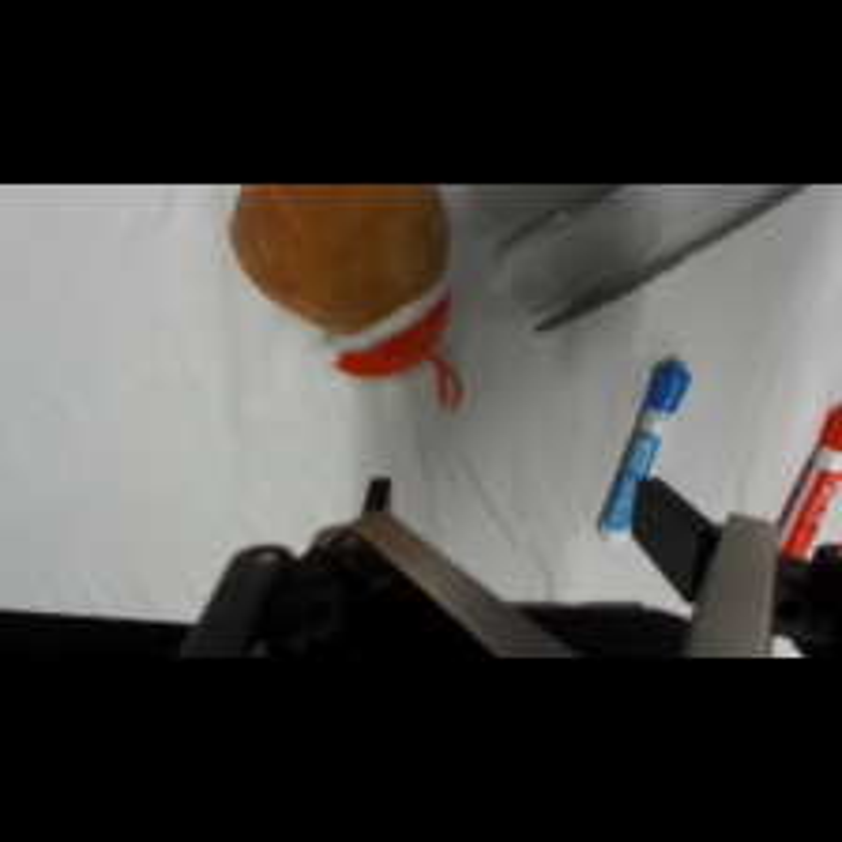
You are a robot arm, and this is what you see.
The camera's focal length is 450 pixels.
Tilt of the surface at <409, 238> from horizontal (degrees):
40°
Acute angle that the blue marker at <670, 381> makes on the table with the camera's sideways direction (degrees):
79°
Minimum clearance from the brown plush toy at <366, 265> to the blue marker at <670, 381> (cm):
11 cm
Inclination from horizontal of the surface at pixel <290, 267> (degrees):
17°
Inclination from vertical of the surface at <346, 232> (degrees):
75°
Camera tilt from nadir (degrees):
19°
